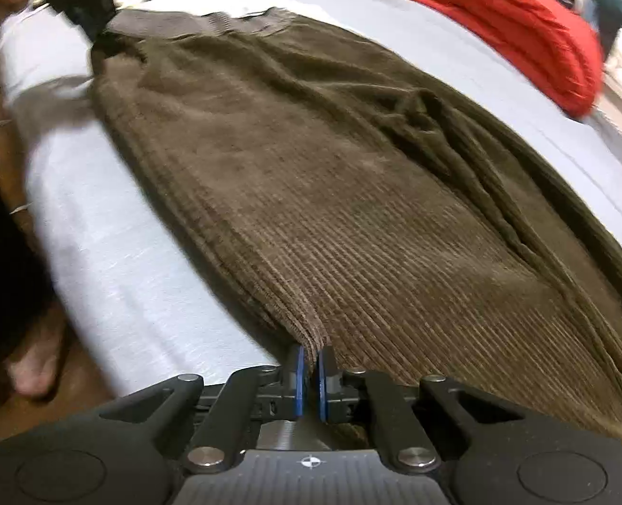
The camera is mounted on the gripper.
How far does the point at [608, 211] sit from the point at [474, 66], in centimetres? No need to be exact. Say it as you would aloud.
forty-three centimetres

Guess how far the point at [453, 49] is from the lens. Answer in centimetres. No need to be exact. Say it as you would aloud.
seventy centimetres

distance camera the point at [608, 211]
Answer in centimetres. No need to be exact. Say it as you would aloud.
fifty-two centimetres

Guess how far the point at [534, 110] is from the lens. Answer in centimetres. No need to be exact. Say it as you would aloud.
sixty-six centimetres

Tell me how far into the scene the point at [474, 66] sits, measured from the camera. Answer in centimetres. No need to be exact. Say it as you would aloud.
sixty-eight centimetres

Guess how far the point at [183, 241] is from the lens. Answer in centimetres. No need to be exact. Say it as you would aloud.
twenty-one centimetres

